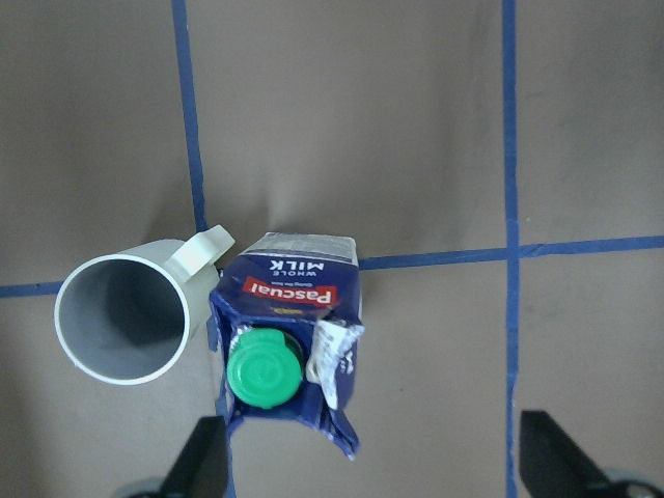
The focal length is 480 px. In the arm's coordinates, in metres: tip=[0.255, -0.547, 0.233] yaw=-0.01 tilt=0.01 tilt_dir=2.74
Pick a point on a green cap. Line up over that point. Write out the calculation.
Green cap: pixel (264, 368)
Where the gripper would land: (353, 296)
Gap right in the image: about -0.041 m
Gap up in the image: about 0.009 m (measured parallel to the ground, though from here the point appears below the landing spot)
Image right, in the arm's axes = (cos(yaw), sin(yaw)) = (cos(-0.01), sin(-0.01)) = (1.000, -0.010)
Image up, in the arm's axes = (-sin(yaw), cos(yaw)) = (0.010, 1.000)
Move = gap right * image right + gap up * image up = -0.041 * (1.000, -0.010) + 0.009 * (0.010, 1.000) = (-0.041, 0.009) m
New position = tip + move = (0.255, -0.547) + (-0.041, 0.009) = (0.214, -0.538) m
Length of the move = sqrt((-0.041)^2 + 0.009^2) = 0.042 m
Lined up already (within 0.02 m)? 0.042 >= 0.02, so no
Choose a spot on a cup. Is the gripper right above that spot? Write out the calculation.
Cup: pixel (130, 308)
Where the gripper would land: (353, 296)
Gap right in the image: about -0.175 m
Gap up in the image: about -0.005 m
Image right, in the arm's axes = (cos(yaw), sin(yaw)) = (cos(-0.01), sin(-0.01)) = (1.000, -0.010)
Image up, in the arm's axes = (-sin(yaw), cos(yaw)) = (0.010, 1.000)
Move = gap right * image right + gap up * image up = -0.175 * (1.000, -0.010) + (-0.005) * (0.010, 1.000) = (-0.175, -0.003) m
New position = tip + move = (0.255, -0.547) + (-0.175, -0.003) = (0.080, -0.550) m
Length of the move = sqrt((-0.175)^2 + (-0.003)^2) = 0.175 m
Lined up (within 0.02 m)? 0.175 >= 0.02, so no
